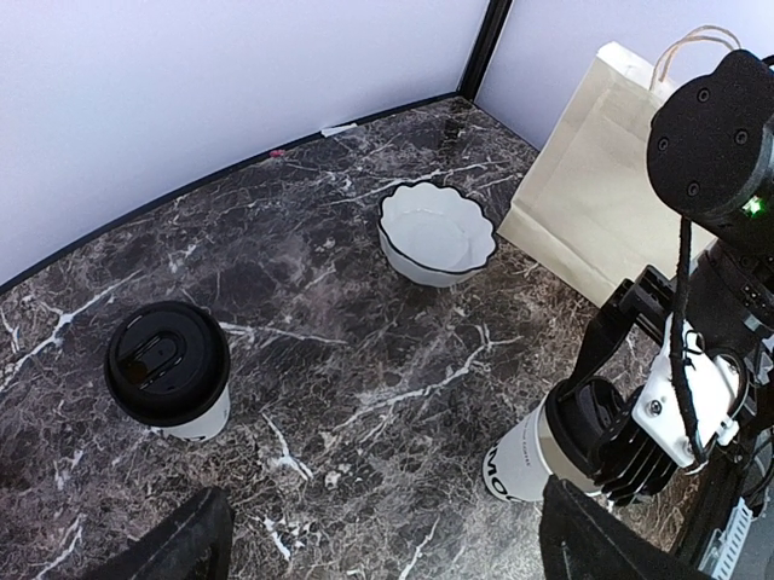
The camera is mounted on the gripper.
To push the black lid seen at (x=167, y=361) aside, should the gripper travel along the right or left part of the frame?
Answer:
Left.
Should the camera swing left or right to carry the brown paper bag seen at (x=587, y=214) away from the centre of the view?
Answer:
Left.
